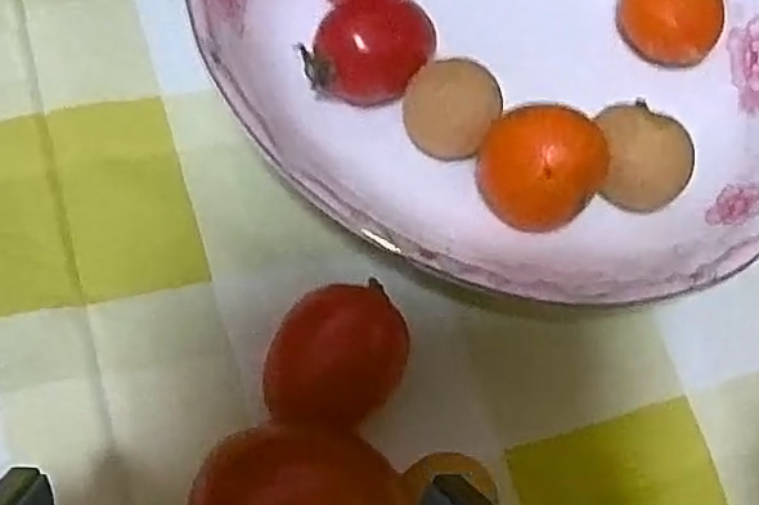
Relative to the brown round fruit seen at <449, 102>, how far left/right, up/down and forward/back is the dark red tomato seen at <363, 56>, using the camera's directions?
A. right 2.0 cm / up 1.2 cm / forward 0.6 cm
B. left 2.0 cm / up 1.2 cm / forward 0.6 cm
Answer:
B
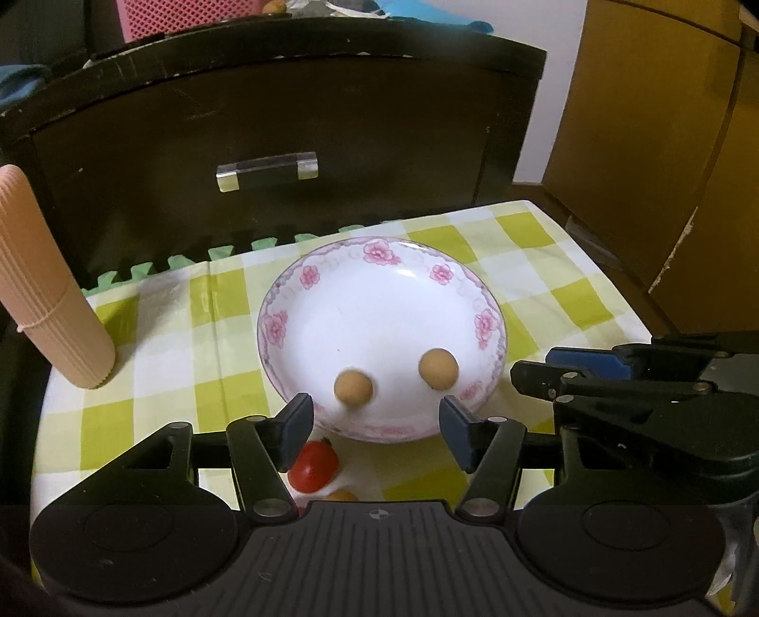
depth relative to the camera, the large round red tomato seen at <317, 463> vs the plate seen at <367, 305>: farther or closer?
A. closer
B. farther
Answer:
A
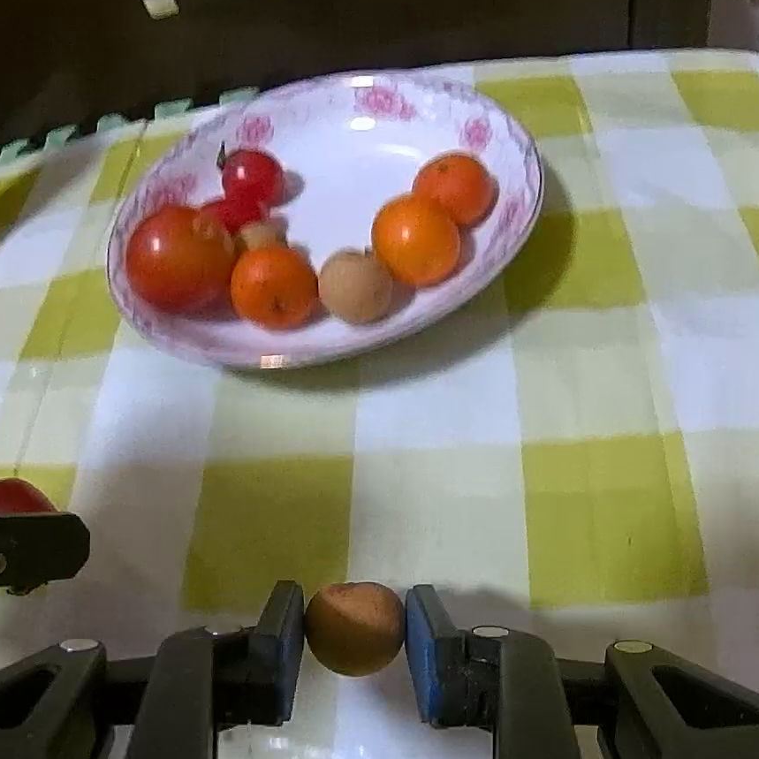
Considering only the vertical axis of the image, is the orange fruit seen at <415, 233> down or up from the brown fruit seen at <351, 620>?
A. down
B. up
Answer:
B
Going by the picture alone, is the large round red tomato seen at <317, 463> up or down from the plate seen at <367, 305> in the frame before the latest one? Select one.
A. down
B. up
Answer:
A
